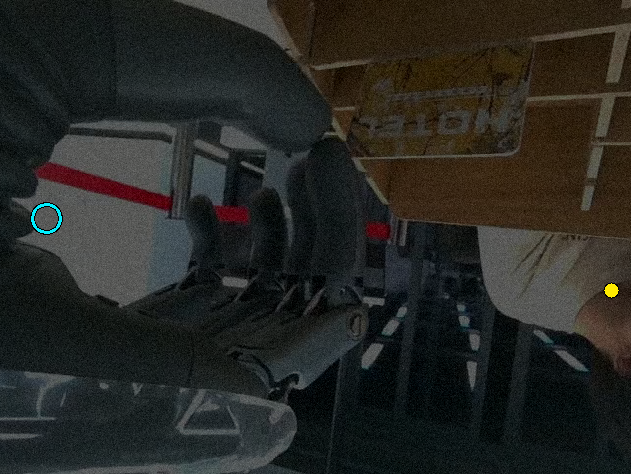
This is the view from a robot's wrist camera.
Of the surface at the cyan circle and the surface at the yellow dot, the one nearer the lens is the surface at the yellow dot.
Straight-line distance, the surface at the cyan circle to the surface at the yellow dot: 3.45 metres.
